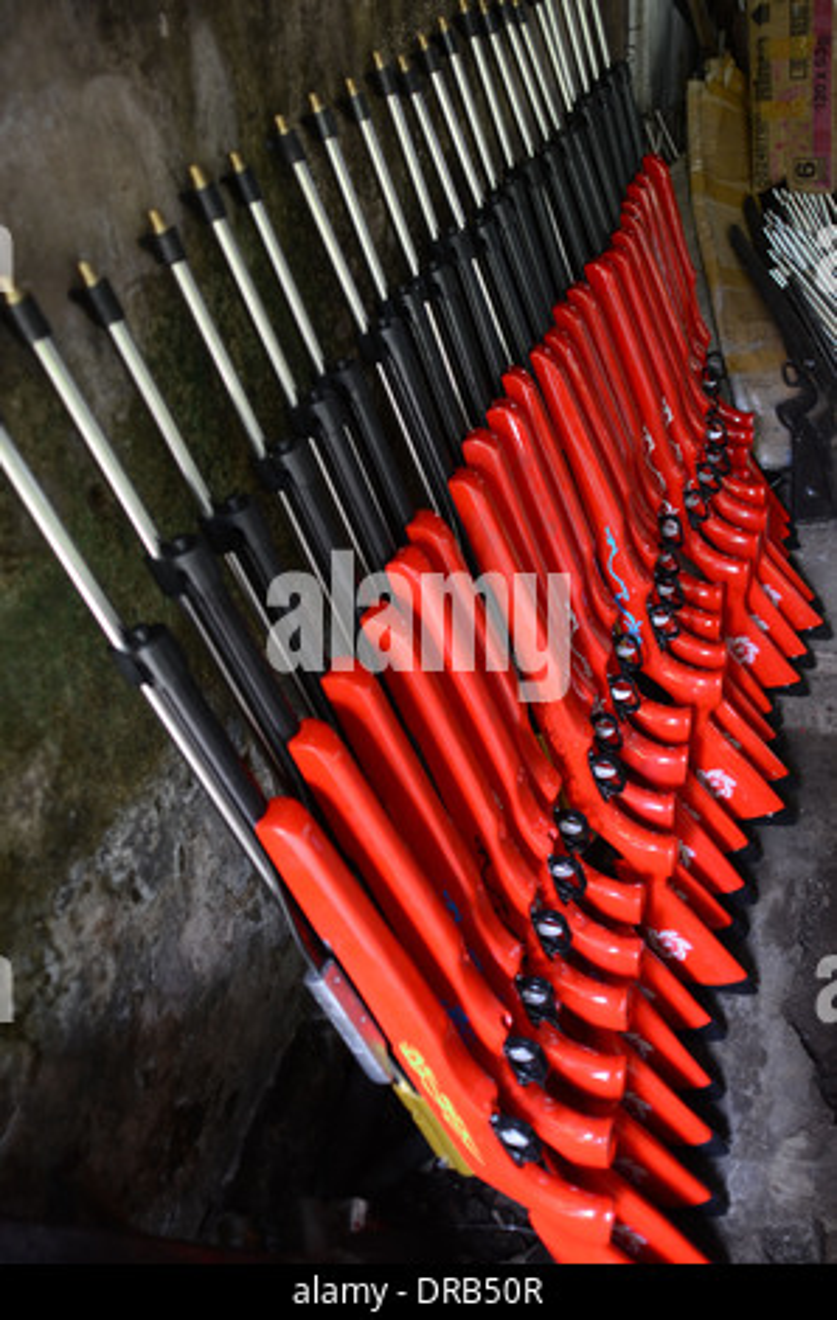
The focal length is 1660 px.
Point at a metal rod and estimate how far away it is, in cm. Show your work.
Position in the image: (214, 344)
Opposite edges: (153, 212), (265, 456)
Size in the image = sqrt((265 - 153)^2 + (456 - 212)^2) = 268 px
Real size: about 32.0 cm
Depth = focal length * real size / size in the image = 1660 * 32.0 / 268 = 198.2 cm
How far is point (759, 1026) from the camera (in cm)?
257.5
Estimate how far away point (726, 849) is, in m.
2.811
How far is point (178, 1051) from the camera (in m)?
2.153
